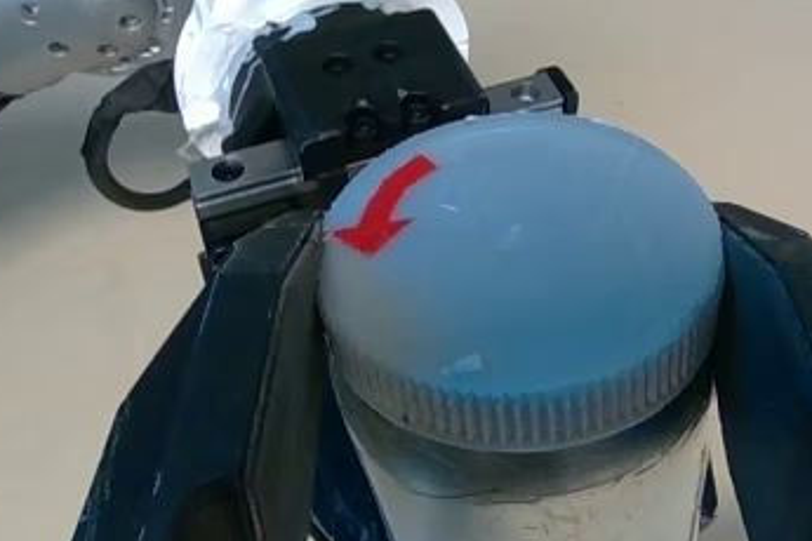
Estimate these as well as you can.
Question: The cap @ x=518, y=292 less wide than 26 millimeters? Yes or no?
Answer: no

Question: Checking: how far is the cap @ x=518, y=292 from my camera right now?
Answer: Roughly 10.2 centimeters.

